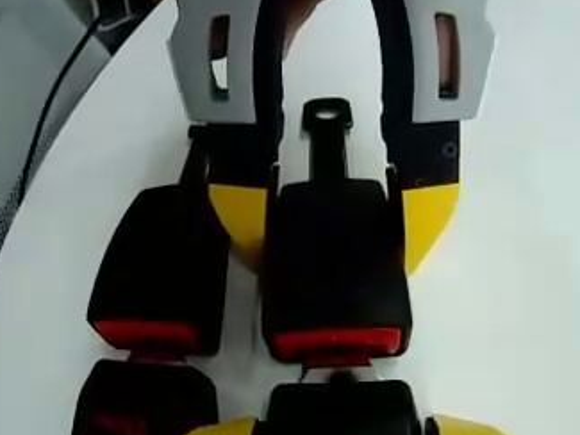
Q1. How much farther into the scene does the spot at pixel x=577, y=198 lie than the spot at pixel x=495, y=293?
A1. Around 30 millimetres.

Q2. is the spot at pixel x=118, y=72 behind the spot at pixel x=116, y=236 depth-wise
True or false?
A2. True.

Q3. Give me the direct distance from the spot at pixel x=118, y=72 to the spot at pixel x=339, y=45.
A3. Around 204 millimetres.

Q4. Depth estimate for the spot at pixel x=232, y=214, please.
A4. Around 136 millimetres.

